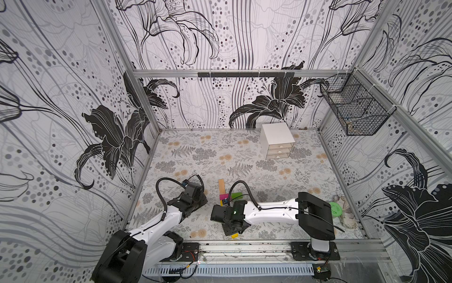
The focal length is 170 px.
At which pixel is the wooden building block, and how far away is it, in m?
(221, 183), 0.956 m
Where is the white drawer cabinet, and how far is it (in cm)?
(277, 140), 98.1 cm
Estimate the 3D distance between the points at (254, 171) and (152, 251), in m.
0.640
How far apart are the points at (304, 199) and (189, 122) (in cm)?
96.8
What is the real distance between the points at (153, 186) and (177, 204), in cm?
41.3
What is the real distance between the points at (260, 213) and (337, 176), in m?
0.730
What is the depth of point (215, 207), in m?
0.644
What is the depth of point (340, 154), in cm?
107.8
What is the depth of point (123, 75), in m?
0.881
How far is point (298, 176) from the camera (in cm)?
99.9
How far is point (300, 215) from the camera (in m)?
0.451
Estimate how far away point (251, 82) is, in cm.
101.0
